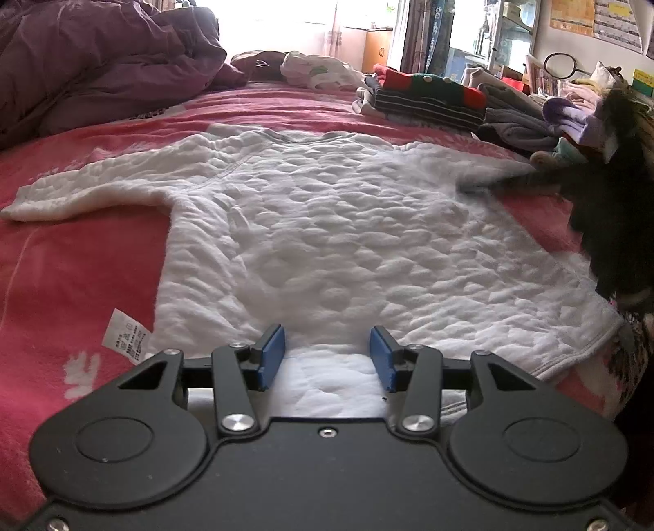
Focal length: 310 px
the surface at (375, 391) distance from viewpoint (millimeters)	129
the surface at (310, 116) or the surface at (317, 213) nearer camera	surface at (317, 213)
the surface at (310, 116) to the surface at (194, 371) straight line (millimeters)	460
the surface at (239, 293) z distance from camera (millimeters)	166
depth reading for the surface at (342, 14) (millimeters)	2615
